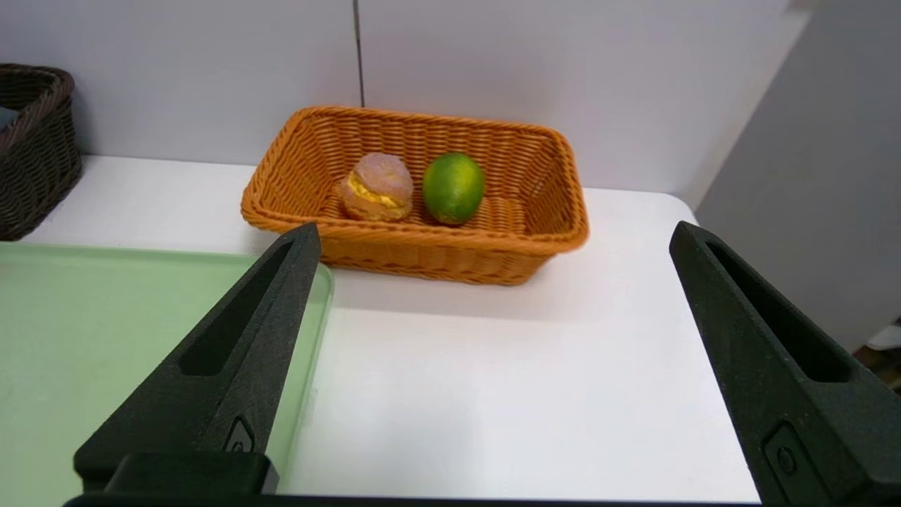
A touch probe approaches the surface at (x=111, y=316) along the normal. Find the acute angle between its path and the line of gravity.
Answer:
around 1 degree
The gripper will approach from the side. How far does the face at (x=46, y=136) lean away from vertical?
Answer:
around 17 degrees
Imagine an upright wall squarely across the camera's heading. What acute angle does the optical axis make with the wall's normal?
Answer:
around 44 degrees
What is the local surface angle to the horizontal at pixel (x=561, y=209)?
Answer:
around 77 degrees
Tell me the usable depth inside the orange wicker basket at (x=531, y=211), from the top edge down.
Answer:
around 86mm
